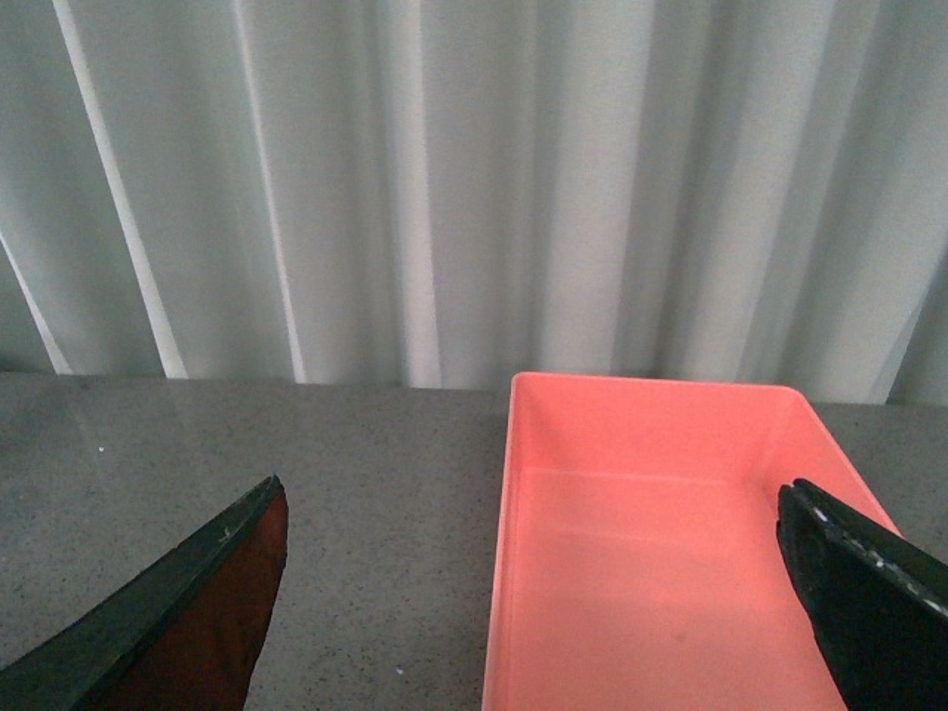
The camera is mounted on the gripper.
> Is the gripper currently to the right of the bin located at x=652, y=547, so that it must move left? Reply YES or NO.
NO
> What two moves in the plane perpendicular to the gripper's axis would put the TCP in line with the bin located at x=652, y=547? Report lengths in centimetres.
It's 13.6 cm right and 30.0 cm down in the gripper's frame.
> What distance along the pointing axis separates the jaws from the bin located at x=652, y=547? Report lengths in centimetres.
Around 26.3 cm to go.
